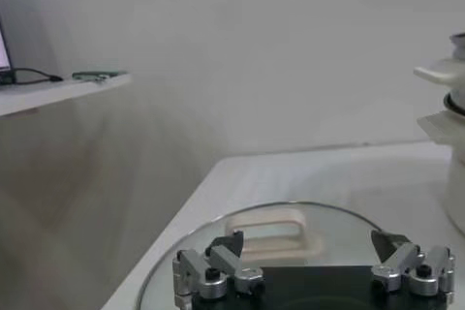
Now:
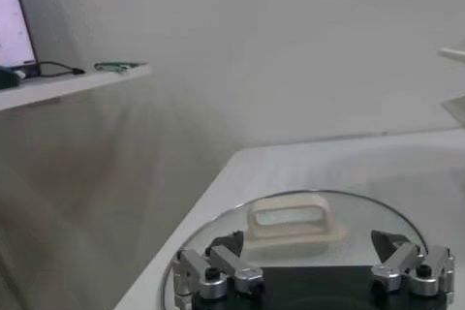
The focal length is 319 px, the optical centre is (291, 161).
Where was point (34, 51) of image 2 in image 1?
[9, 57]
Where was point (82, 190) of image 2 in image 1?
[60, 198]
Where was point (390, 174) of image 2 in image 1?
[370, 186]
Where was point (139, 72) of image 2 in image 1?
[118, 81]
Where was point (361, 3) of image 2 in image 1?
[343, 16]
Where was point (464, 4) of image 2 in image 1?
[442, 19]
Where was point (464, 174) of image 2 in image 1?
[441, 187]
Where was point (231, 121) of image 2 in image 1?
[213, 130]
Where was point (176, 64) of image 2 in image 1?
[158, 72]
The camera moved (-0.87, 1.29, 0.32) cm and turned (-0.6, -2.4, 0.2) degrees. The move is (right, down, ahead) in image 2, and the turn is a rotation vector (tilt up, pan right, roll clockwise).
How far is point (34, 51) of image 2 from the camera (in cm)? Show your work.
Match in image 1: (9, 57)
Lens distortion: small
Corrected for the turn = (9, 57) rotated by (0.6, 2.4, -0.2) degrees = (31, 58)
Parallax in y = 58 - 51 = 7 px, too small to triangulate
Estimated depth ≈ 62.9 cm
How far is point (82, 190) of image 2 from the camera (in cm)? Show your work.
Match in image 1: (60, 198)
Lens distortion: small
Corrected for the turn = (60, 198) rotated by (0.6, 2.4, -0.2) degrees = (80, 194)
Parallax in y = 194 - 190 = 4 px, too small to triangulate
Estimated depth ≈ 83.2 cm
